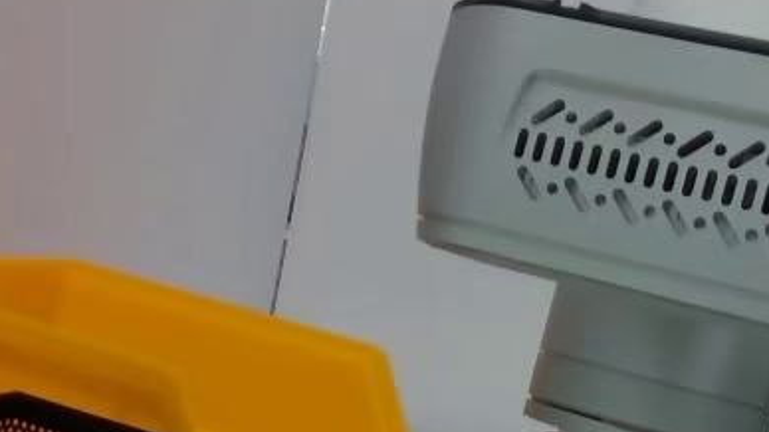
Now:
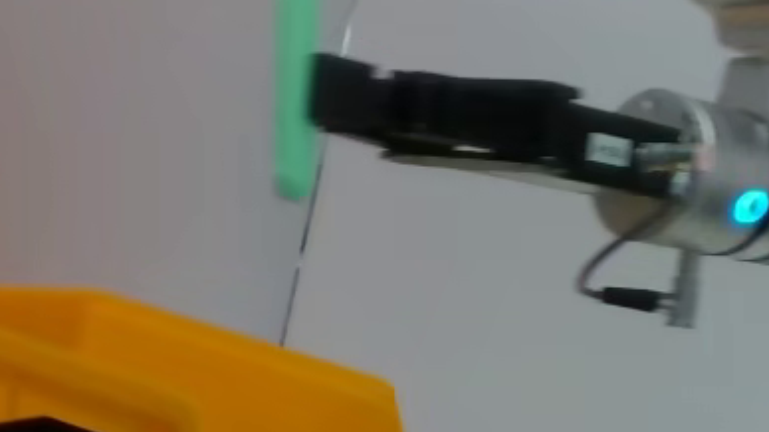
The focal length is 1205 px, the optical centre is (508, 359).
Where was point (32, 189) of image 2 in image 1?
[5, 156]
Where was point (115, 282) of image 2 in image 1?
[97, 253]
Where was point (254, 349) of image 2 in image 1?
[241, 319]
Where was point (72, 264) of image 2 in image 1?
[50, 235]
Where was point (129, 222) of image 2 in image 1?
[109, 191]
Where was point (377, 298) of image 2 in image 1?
[369, 265]
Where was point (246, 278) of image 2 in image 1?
[233, 247]
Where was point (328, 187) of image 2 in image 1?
[315, 151]
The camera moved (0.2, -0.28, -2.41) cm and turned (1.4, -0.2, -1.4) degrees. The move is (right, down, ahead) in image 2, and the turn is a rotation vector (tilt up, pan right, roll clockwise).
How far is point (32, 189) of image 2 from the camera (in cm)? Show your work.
Match in image 1: (5, 156)
Lens distortion: small
Corrected for the turn = (5, 156) rotated by (-1.4, 0.2, 1.4) degrees = (17, 174)
Disparity in x = 17 - 32 = -15 px
Pixels from centre = 17 - 508 = -491 px
Depth = (focal length * move right - pixels from centre * move ahead) / disparity = (1205 * 0.2 - (-491) * (-2.41)) / (-15) = (241 - 1183.31) / (-15) = -942.31 / (-15) = 62.8 cm
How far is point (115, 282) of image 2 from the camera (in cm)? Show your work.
Match in image 1: (97, 253)
Lens distortion: small
Corrected for the turn = (97, 253) rotated by (-1.4, 0.2, 1.4) degrees = (105, 273)
Disparity in x = 105 - 115 = -10 px
Pixels from centre = 105 - 508 = -403 px
Depth = (focal length * move right - pixels from centre * move ahead) / disparity = (1205 * 0.2 - (-403) * (-2.41)) / (-10) = (241 - 971.23) / (-10) = -730.23 / (-10) = 73.0 cm
